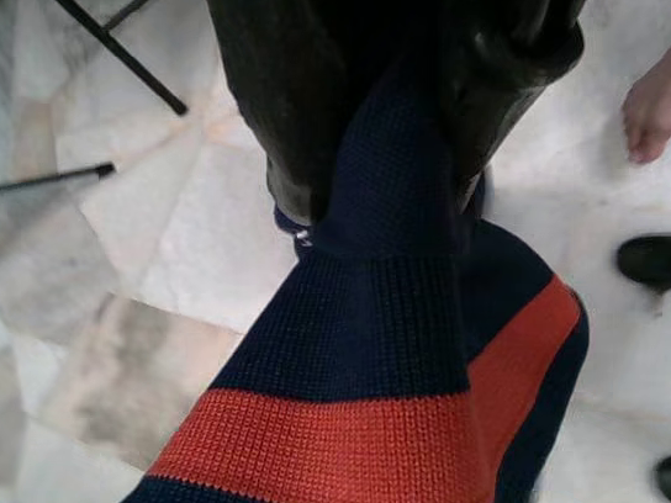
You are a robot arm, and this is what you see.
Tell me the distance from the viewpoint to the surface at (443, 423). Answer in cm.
7 centimetres
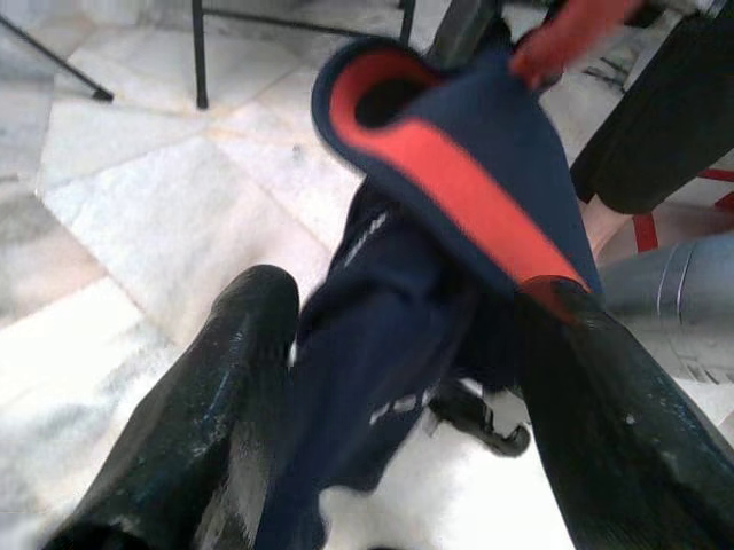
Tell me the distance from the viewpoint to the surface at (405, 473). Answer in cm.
69 centimetres
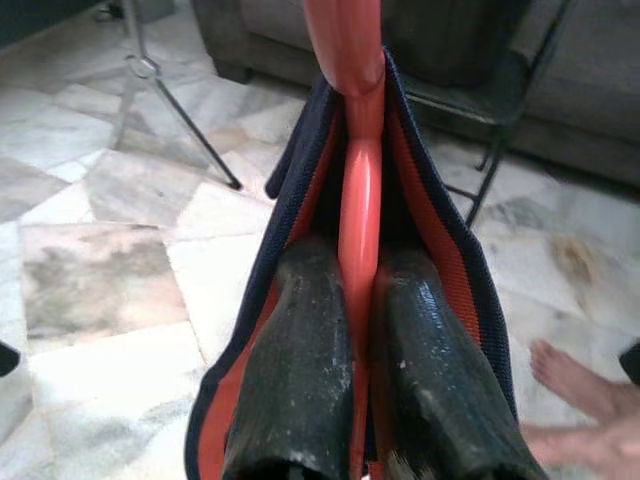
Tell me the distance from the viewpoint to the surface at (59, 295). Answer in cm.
82 centimetres
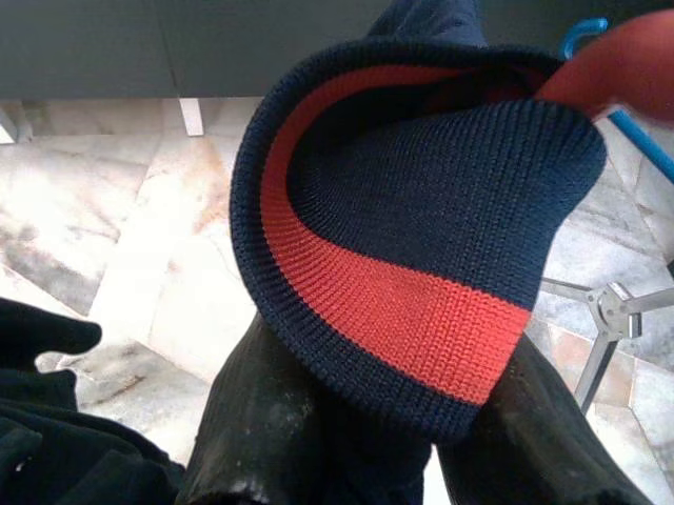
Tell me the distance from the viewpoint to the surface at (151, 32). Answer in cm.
60 centimetres
